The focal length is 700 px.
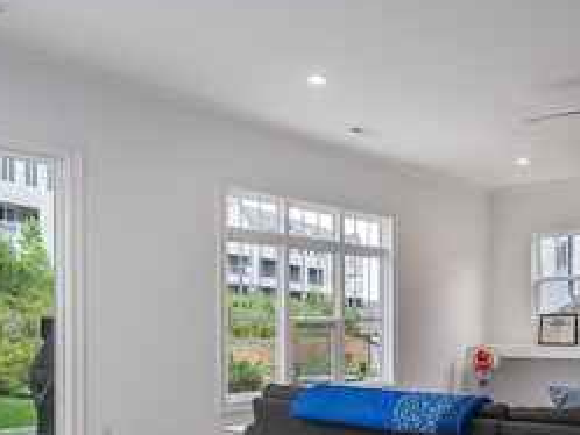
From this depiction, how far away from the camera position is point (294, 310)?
21.8 ft

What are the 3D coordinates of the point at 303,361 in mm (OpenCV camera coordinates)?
(147, 1396, 6676)

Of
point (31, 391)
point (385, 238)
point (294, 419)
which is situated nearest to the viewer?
point (294, 419)

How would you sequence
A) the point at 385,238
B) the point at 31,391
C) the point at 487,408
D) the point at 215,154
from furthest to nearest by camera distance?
the point at 385,238
the point at 215,154
the point at 31,391
the point at 487,408

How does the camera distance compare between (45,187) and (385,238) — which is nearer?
(45,187)

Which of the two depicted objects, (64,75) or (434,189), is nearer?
(64,75)

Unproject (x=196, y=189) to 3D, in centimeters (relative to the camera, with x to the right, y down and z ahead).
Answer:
(-70, -19, 590)

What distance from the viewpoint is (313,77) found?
17.0 feet

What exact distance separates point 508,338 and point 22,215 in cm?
586

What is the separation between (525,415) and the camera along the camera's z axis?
276 centimetres

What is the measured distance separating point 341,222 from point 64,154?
282cm

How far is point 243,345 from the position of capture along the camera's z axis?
6.17m

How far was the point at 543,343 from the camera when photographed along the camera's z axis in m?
8.04

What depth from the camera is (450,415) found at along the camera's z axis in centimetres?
289

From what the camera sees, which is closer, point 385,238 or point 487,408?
point 487,408

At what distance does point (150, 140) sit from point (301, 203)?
5.37 feet

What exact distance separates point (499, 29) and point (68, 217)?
10.2ft

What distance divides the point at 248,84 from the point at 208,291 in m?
1.66

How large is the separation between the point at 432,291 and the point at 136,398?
384cm

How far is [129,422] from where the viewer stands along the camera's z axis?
5221mm

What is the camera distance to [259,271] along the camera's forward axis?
21.0 feet

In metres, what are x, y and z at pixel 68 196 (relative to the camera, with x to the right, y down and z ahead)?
(-1.45, -0.10, 5.18)

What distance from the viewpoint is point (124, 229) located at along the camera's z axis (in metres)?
5.42
